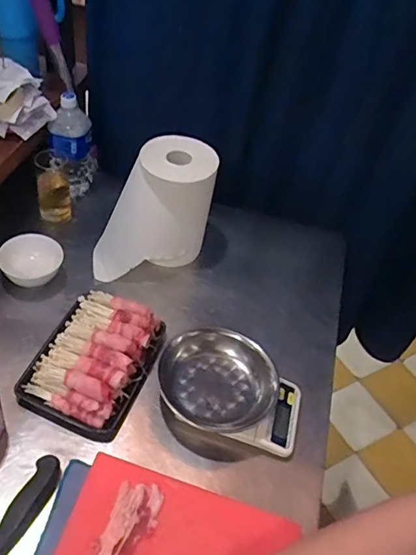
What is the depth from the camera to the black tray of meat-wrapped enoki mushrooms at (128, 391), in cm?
77.1
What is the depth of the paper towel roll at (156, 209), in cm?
90.7
